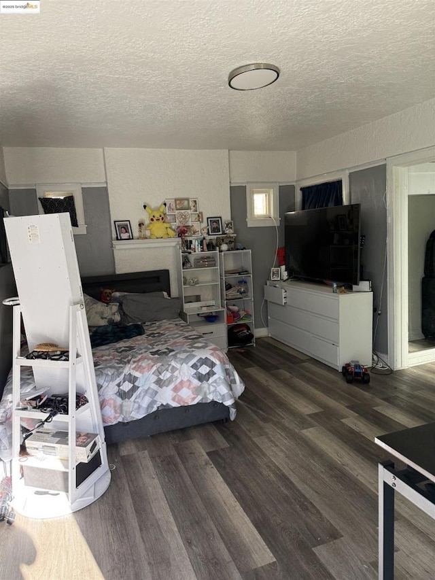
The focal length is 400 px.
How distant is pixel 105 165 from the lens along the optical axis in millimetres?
4695

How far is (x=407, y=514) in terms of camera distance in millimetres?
2102

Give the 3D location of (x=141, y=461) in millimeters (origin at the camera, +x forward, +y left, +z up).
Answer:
(2740, 518, -1171)

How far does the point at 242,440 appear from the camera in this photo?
2955mm

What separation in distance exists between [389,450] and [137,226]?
4168mm

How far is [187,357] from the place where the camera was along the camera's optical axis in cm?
303

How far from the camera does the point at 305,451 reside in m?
2.76

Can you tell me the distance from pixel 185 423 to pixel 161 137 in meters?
2.91

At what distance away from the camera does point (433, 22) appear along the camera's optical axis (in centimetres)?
210

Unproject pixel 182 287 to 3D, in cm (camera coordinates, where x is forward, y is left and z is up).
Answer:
(499, 44, 3)

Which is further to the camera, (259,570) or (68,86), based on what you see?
(68,86)

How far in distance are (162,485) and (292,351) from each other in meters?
2.87

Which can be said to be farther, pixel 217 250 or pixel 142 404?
pixel 217 250

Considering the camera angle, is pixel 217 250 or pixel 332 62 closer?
pixel 332 62

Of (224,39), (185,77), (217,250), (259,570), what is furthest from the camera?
(217,250)

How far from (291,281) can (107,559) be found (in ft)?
13.0

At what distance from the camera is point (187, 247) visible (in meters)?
5.07

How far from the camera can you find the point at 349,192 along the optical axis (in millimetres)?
4555

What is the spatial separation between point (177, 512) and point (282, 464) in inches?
30.4

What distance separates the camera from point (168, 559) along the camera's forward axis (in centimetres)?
189

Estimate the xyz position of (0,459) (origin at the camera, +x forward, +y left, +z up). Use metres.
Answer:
(2.45, 1.33, -1.04)

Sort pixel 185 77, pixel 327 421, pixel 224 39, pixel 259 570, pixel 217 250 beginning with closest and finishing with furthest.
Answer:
pixel 259 570
pixel 224 39
pixel 185 77
pixel 327 421
pixel 217 250

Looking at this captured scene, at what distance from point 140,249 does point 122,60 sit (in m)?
2.76
